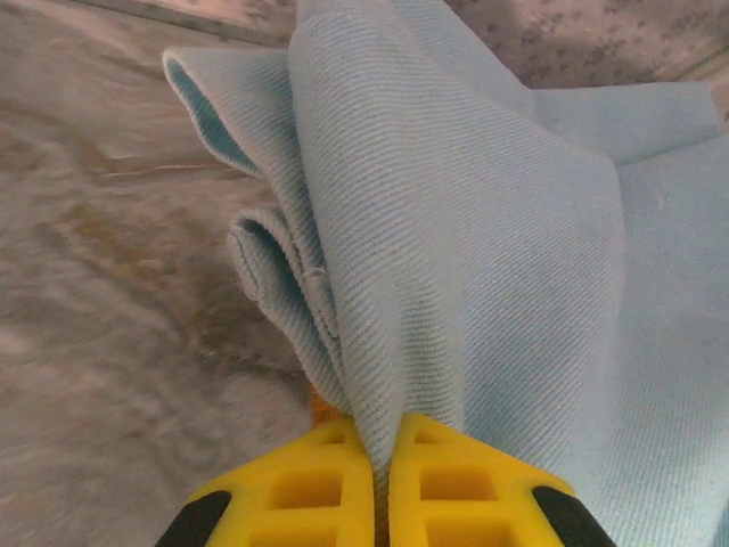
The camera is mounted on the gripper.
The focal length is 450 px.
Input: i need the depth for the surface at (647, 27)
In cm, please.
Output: It's 50.2 centimeters away.
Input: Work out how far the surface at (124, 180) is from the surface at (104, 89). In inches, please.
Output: I get 3.0 inches.
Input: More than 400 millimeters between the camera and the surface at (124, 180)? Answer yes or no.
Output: no
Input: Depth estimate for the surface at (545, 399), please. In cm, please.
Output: Around 12.6 centimeters.
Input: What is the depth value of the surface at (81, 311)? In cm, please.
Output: Approximately 28.4 centimeters.
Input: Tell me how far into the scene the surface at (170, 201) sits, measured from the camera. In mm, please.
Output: 332 millimeters or so.
